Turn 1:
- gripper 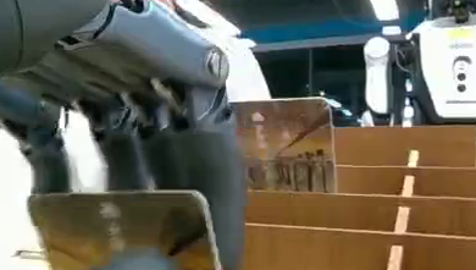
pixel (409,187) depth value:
21 cm.
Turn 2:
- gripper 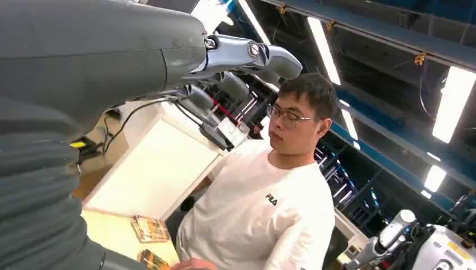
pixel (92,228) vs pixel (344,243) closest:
Pixel (92,228).
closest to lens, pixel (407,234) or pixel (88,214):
Pixel (88,214).
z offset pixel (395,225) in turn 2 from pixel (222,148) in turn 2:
114 cm.
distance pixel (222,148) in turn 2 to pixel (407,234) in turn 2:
179 cm.
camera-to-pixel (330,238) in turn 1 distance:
19 cm.
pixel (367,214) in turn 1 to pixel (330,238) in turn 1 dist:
3 cm.
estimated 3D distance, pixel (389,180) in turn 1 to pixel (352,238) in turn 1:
5 cm.
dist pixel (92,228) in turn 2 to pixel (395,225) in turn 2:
195 cm.
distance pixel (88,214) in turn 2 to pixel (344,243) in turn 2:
104 cm.
